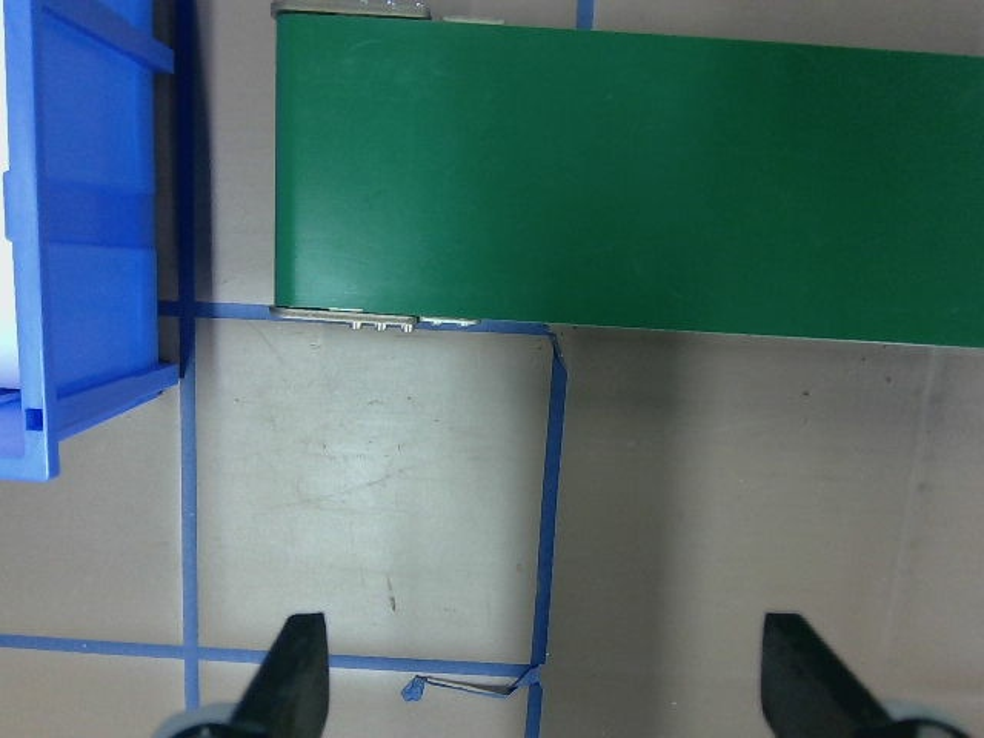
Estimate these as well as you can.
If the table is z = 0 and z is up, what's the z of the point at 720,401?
0.0 cm

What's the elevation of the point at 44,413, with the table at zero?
13.7 cm

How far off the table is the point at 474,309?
6.9 cm

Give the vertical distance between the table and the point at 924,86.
6.7 cm

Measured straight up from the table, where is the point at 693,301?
6.8 cm

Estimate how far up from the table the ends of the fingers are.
30.2 cm

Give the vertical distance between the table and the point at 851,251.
6.8 cm

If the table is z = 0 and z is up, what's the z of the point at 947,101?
6.8 cm

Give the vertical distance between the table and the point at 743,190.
6.7 cm

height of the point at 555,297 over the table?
6.8 cm

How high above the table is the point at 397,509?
0.0 cm

